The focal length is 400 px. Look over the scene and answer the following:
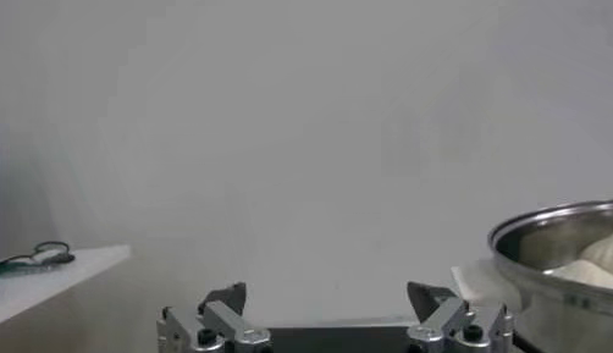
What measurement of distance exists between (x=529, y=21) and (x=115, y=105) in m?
0.731

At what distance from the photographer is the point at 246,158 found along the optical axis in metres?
0.733

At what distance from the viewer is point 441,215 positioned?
683 mm

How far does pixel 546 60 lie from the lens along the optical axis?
24.80 inches

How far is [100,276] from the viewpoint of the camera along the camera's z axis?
806mm

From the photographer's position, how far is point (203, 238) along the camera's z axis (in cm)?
76.3

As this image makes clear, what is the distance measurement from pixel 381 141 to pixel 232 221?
309 millimetres

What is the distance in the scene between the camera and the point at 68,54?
77.3 cm

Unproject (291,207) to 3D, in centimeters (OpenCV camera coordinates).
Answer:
(-2.8, 5.6, 72.7)

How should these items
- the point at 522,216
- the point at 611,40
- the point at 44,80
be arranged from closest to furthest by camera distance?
the point at 522,216, the point at 611,40, the point at 44,80

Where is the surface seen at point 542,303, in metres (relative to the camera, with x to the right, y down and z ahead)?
(0.174, 0.093, 0.289)

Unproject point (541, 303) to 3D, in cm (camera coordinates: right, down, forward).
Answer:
(17.4, 9.4, 29.0)

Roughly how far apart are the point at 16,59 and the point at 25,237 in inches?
14.15

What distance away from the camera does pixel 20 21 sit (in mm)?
782

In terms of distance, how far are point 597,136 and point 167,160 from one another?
2.400ft

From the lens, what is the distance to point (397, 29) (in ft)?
2.185

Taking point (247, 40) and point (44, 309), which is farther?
point (44, 309)

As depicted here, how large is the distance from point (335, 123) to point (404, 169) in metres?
0.142

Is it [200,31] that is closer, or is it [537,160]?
[537,160]

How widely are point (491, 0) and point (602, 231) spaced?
0.390 metres

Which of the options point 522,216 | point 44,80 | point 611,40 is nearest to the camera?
point 522,216

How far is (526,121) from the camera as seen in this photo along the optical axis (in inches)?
25.32
